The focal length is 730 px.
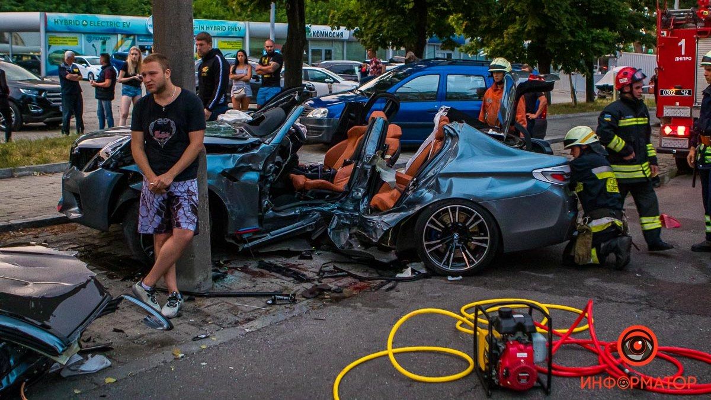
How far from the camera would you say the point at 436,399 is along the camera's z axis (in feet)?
13.0

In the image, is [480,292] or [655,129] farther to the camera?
[655,129]

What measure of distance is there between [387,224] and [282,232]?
40.1 inches

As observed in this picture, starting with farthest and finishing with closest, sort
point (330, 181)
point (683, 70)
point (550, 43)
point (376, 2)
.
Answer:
1. point (550, 43)
2. point (376, 2)
3. point (683, 70)
4. point (330, 181)

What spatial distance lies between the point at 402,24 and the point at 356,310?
14438mm

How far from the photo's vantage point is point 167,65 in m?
5.12

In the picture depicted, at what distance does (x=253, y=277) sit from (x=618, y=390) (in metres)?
3.19

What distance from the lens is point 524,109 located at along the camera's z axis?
30.7ft

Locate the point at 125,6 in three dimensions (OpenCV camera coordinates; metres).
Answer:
(-15.37, -12.93, 48.84)

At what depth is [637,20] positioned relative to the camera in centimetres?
2717

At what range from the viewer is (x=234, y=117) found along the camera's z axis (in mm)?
7379

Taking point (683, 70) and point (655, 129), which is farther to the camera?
point (655, 129)

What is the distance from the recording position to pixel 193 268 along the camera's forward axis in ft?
18.5

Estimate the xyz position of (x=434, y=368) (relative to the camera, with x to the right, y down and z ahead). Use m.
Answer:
(0.47, 1.01, 4.36)

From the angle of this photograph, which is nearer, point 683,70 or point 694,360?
point 694,360

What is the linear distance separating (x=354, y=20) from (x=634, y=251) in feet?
54.5

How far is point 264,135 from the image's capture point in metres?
6.73

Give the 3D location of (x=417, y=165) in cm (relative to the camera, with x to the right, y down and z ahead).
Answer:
(61, -35, 721)

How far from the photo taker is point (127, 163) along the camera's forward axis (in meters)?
6.19

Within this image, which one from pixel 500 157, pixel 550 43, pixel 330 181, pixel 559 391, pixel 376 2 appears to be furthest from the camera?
pixel 550 43

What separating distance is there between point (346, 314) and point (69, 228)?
3962 mm

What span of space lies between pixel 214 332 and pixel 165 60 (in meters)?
1.91

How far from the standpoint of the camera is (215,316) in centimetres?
525
